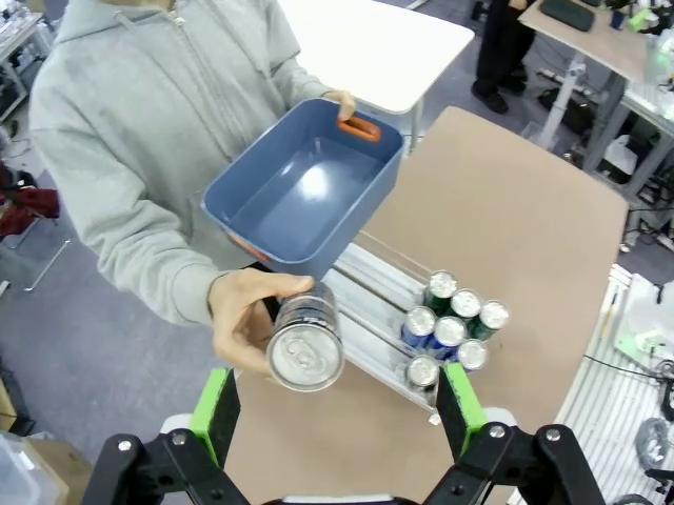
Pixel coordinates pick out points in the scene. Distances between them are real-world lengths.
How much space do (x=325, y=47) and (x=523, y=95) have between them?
172.5 centimetres

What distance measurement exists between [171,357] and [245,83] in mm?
1491

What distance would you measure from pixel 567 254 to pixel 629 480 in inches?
25.27

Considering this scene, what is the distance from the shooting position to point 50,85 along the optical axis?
0.36 meters

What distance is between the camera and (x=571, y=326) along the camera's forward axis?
715mm

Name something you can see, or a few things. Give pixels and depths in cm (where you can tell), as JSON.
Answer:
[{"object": "held can", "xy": [306, 341]}, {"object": "dispenser", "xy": [369, 300], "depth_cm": 77.8}, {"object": "bin", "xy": [306, 189], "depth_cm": 61.7}]

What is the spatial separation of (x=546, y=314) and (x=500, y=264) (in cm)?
15.2

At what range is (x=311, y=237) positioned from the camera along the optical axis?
1.871 ft

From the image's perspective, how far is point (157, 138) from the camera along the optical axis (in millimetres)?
487

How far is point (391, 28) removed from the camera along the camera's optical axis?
4.010 feet

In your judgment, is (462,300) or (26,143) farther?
(26,143)

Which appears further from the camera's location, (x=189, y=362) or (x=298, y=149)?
(x=189, y=362)

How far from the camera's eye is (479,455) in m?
0.09

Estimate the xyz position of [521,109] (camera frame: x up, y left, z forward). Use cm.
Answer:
(95.5, -120.9, 217.3)

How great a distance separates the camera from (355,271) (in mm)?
809

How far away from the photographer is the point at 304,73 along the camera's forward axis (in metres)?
0.70

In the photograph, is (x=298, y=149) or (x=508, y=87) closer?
(x=298, y=149)

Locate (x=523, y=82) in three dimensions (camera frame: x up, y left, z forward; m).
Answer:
(1.210, -1.303, 2.250)
